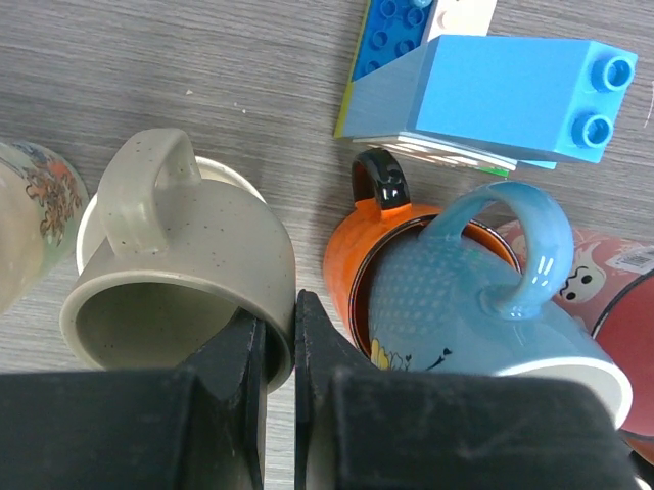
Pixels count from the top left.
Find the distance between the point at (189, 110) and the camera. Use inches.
~10.0 in
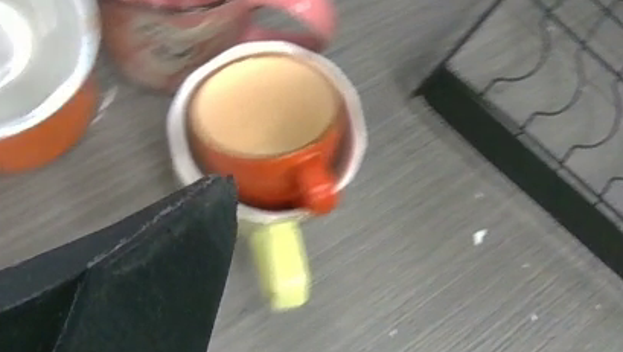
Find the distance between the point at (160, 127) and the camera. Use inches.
~16.0 in
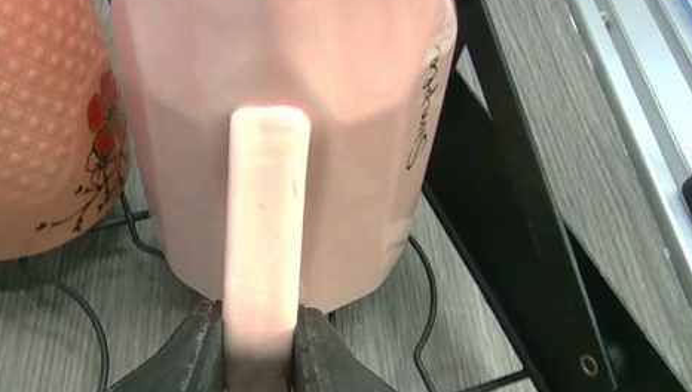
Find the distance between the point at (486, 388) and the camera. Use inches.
~7.6 in
